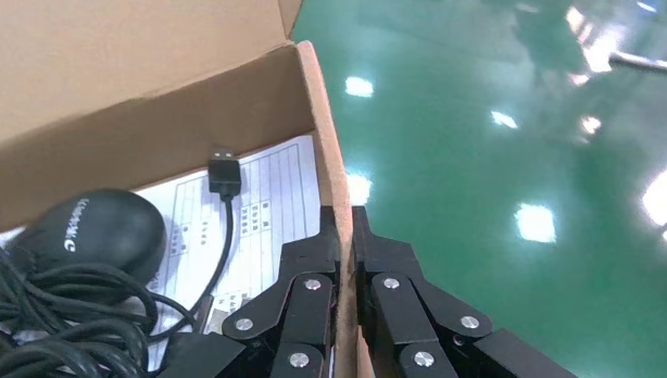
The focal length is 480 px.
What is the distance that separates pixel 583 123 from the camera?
7.076 ft

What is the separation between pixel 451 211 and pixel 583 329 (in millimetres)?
536

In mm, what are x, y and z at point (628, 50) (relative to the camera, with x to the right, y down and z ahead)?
(1635, -766, 2717)

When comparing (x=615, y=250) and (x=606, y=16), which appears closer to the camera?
(x=615, y=250)

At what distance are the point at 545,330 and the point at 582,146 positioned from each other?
3.252 feet

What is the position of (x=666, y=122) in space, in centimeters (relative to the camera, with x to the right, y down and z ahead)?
(156.1, -31.1, 228.1)

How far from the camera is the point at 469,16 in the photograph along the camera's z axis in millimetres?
2668

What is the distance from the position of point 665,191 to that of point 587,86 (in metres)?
0.697

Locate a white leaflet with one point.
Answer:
(272, 185)

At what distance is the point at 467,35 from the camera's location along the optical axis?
2.528m

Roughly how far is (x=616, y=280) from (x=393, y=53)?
4.442 ft

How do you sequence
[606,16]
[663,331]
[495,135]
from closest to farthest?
[663,331] → [495,135] → [606,16]

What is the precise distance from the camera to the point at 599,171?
1.933 meters

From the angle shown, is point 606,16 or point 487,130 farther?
point 606,16

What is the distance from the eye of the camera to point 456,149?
1.878 metres

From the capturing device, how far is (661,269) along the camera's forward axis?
160.3 centimetres

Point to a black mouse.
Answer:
[88, 236]

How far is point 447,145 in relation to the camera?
6.177 feet

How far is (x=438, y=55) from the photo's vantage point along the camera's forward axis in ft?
7.666
